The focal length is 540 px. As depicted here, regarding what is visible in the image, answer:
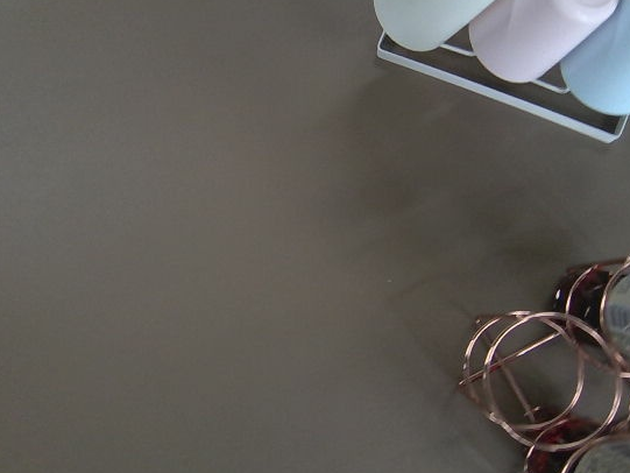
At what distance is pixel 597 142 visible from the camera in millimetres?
498

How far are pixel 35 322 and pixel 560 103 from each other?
1.714ft

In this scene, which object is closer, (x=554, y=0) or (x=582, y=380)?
(x=554, y=0)

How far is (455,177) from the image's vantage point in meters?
0.500

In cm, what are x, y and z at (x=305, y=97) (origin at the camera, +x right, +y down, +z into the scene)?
(-0.9, -13.3, 51.6)

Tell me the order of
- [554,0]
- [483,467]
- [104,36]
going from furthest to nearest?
[104,36], [483,467], [554,0]

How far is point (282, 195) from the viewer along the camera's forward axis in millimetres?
503

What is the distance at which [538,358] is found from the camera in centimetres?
47.6

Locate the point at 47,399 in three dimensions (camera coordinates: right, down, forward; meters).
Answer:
(-0.240, 0.145, 0.484)

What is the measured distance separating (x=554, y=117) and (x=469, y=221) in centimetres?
12.5

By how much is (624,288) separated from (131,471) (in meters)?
0.436

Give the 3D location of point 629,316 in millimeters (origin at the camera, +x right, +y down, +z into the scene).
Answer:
(232, 59, 402)

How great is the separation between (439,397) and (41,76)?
48.3 centimetres

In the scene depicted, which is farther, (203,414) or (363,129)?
(363,129)

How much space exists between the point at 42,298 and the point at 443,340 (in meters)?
0.365

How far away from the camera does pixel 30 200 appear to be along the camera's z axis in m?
0.510

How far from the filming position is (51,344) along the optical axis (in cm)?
49.0

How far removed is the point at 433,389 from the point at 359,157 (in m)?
0.218

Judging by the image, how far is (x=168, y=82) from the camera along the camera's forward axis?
522 mm

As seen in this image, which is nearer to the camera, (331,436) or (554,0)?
(554,0)

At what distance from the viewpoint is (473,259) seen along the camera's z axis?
1.606 feet

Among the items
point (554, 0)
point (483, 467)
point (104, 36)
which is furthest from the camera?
point (104, 36)

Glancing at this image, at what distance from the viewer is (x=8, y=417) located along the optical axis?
0.482 m
